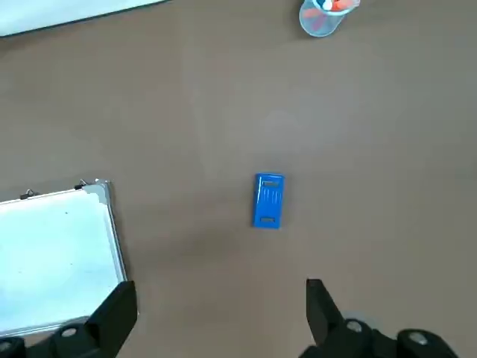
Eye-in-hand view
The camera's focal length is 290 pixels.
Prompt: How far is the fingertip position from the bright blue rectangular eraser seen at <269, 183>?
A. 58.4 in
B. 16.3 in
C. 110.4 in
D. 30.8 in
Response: B.

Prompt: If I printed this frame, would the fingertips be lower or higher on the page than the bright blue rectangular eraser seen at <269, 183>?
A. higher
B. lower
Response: B.

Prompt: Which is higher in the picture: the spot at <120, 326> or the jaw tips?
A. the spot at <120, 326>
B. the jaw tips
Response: B.

